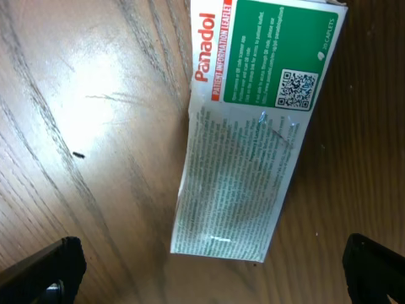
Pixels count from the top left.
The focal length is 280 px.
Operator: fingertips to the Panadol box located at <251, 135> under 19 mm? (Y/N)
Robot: N
